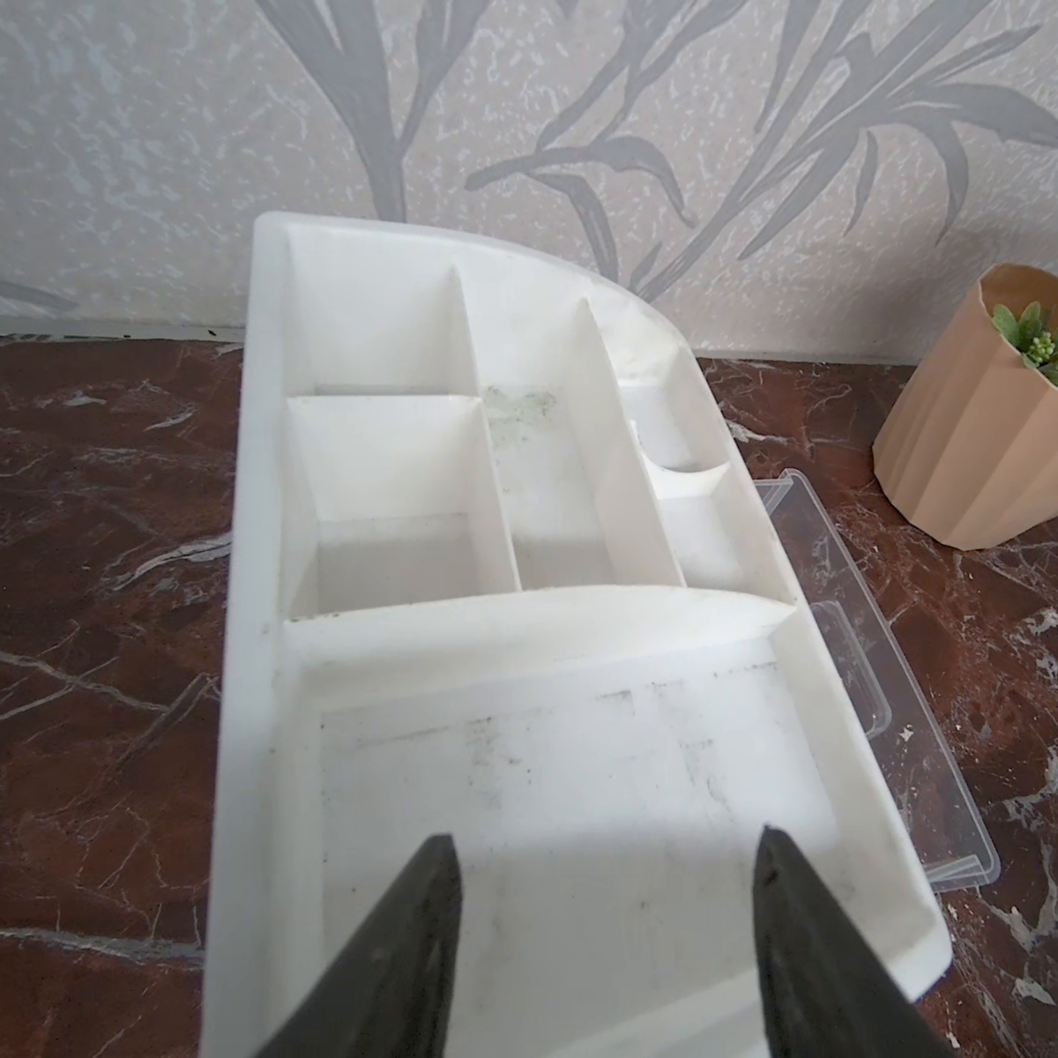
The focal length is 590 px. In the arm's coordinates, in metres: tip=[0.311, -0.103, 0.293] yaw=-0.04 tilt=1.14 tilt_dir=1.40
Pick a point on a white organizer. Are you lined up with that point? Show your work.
White organizer: pixel (530, 663)
Spot straight below the gripper: (523, 919)
Error right in the picture ≈ -0.005 m
Error up in the picture ≈ 0.062 m
Picture right, in the arm's axes = (cos(yaw), sin(yaw)) = (cos(-0.04), sin(-0.04)) = (0.999, -0.040)
Picture up, in the arm's axes = (-sin(yaw), cos(yaw)) = (0.040, 0.999)
Move = error right × picture right + error up × picture up = -0.005 × (0.999, -0.040) + 0.062 × (0.040, 0.999) = (-0.003, 0.062) m
New position = tip + move = (0.311, -0.103) + (-0.003, 0.062) = (0.308, -0.041) m
Length of the move = √((-0.003)² + 0.062²) = 0.062 m
Lined up (within 0.02 m)? 0.062 ≥ 0.02, so no
